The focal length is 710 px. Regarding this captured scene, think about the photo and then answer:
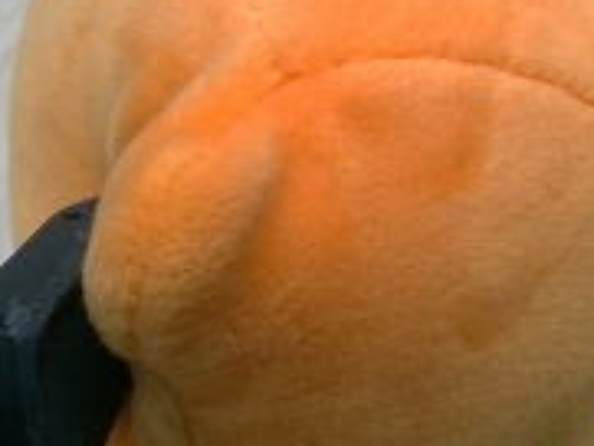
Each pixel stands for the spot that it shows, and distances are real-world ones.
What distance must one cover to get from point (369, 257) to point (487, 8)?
2.6 cm

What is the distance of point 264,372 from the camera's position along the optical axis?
0.220 feet

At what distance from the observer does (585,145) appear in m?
0.066

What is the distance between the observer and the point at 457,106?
6.3 cm

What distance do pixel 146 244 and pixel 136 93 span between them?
18 mm

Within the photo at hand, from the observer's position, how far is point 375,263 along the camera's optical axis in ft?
0.210

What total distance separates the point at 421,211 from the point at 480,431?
2.3 cm

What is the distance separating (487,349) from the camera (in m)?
0.068

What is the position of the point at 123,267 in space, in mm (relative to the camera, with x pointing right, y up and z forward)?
(-15, -4, 63)

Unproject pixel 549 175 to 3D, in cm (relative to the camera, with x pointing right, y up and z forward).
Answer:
(2.4, 0.5, 6.6)

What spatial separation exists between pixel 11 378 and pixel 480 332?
4.3cm

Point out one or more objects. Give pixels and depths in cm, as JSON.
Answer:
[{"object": "orange plush ball", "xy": [356, 254], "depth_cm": 6.4}]

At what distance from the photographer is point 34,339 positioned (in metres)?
0.065

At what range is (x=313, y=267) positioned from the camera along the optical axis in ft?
0.209

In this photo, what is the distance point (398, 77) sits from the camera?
0.205ft
